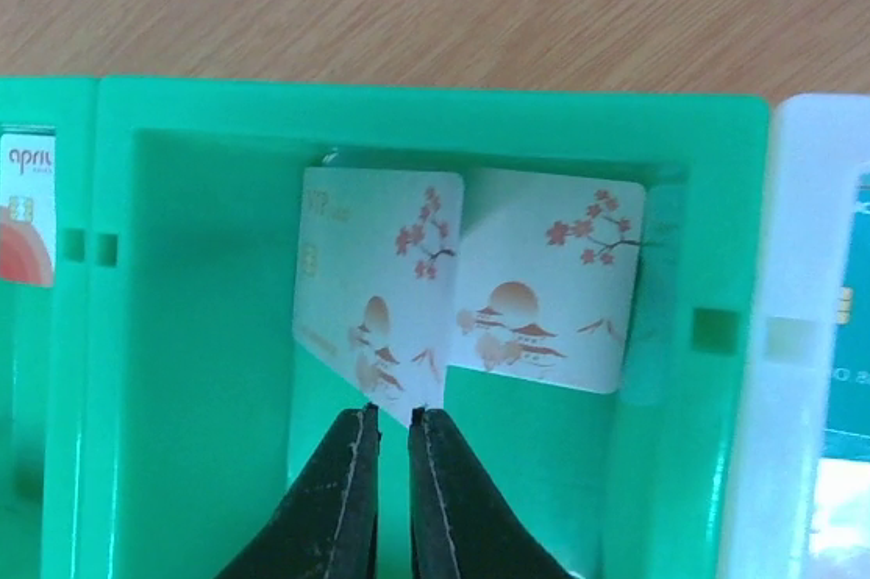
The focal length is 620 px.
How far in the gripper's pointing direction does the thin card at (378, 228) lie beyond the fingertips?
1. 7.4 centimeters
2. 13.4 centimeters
1. 7.4 centimeters

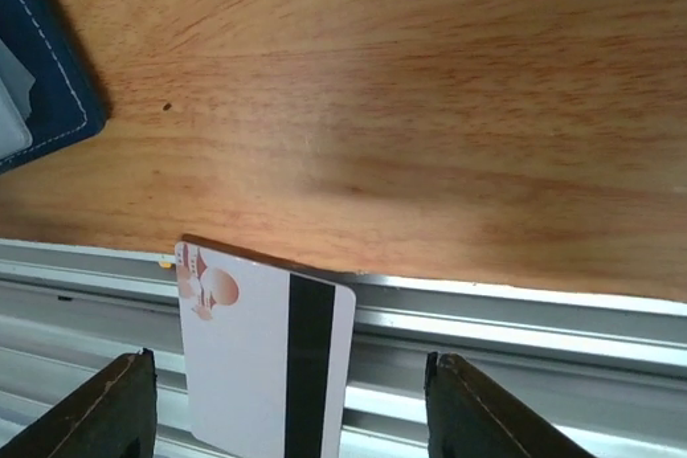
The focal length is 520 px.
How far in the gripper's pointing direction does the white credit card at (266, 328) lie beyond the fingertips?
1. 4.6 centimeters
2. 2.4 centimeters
1. 4.6 centimeters

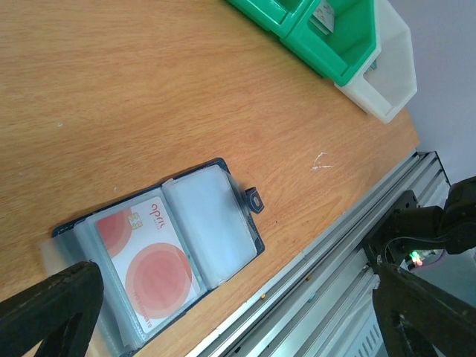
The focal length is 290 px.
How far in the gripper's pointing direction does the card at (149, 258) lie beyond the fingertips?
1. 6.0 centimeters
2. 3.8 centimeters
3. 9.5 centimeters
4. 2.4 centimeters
3. 9.5 centimeters

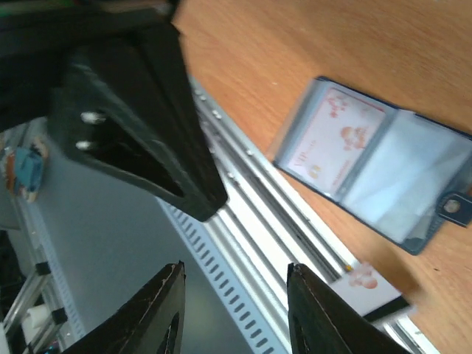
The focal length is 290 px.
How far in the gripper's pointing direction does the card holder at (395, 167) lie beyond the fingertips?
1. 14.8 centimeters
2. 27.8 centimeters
1. 14.8 centimeters

